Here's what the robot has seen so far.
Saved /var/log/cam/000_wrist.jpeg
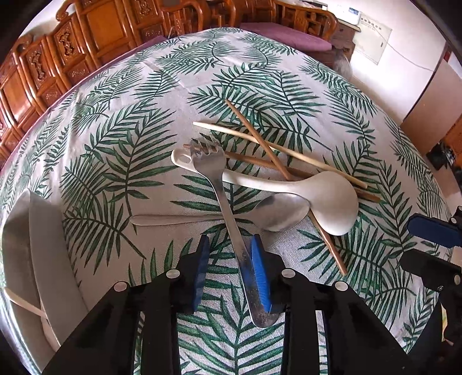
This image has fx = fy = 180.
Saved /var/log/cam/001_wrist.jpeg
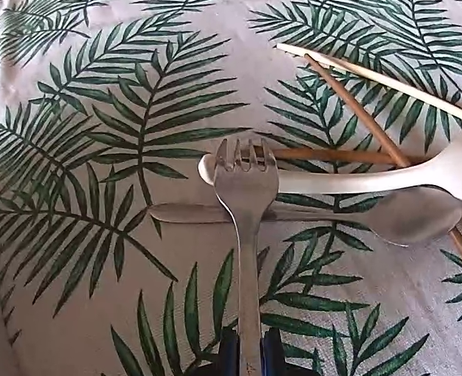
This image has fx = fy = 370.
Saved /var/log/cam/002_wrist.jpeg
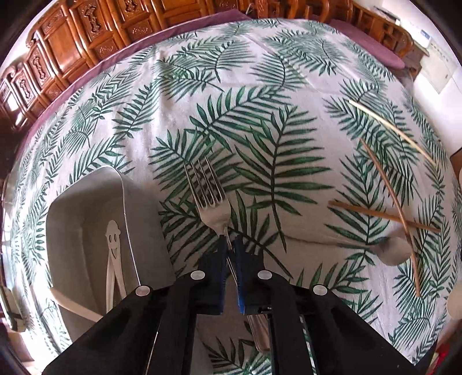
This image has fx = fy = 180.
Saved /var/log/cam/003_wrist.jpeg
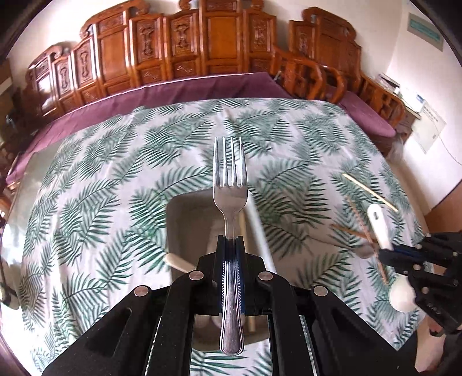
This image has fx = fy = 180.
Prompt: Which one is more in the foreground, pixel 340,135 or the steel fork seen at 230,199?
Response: The steel fork seen at 230,199.

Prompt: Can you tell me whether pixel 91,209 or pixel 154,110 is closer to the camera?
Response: Pixel 91,209.

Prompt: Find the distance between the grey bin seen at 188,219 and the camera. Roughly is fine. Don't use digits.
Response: Twenty-seven centimetres.

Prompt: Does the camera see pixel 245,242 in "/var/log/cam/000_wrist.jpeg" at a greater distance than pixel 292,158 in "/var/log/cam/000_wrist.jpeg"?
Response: No.

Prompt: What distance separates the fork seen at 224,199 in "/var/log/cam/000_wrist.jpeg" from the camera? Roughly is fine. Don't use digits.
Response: Thirteen centimetres.

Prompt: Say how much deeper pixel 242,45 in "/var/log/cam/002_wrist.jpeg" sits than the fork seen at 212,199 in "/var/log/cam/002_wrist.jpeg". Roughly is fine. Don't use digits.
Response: Eight centimetres.

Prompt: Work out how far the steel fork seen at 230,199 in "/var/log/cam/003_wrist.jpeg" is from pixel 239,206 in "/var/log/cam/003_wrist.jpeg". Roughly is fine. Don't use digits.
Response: One centimetre.

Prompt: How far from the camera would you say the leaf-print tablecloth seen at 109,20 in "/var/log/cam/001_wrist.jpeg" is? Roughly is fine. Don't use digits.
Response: Twenty-seven centimetres.

